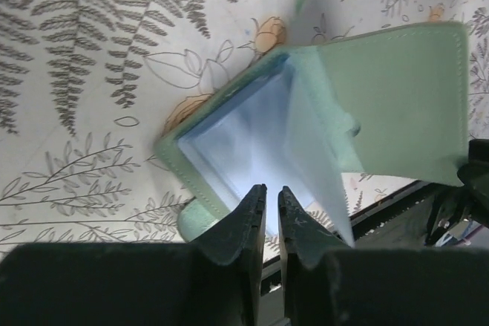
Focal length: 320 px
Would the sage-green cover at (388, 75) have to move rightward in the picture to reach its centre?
no
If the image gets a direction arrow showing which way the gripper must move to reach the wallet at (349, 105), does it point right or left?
right
